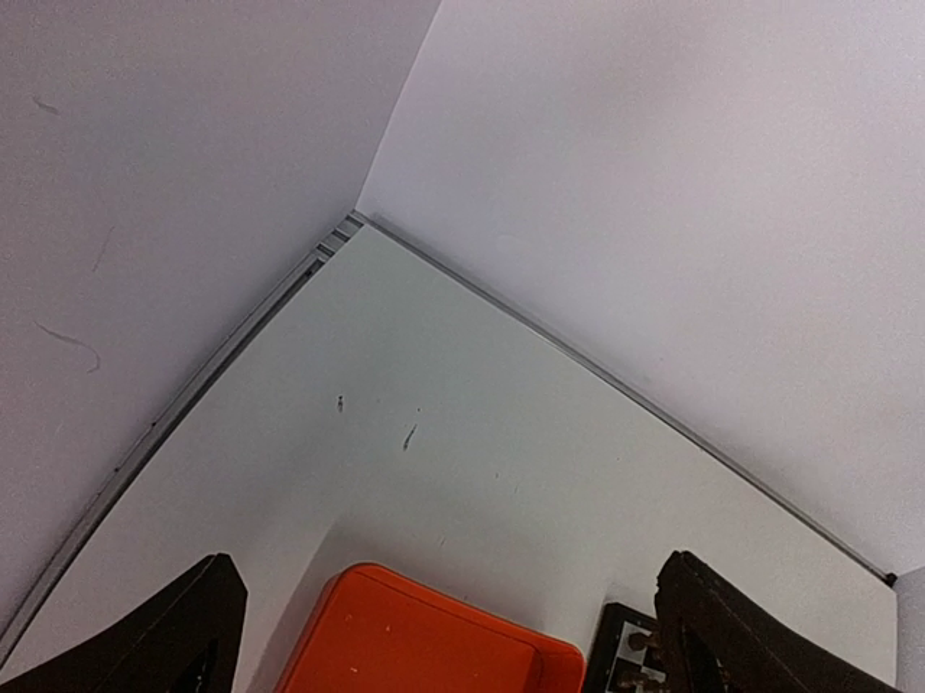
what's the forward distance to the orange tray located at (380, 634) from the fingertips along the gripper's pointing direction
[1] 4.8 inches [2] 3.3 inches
1
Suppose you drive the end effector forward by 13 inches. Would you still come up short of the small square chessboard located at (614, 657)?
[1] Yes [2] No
2
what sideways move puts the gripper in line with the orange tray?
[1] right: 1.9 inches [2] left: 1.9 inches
2
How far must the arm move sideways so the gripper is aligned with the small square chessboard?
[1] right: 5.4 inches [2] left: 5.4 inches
1
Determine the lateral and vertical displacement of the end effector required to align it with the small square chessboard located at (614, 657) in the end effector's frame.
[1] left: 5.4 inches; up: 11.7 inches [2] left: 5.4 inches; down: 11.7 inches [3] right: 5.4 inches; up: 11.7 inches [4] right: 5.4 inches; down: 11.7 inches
4
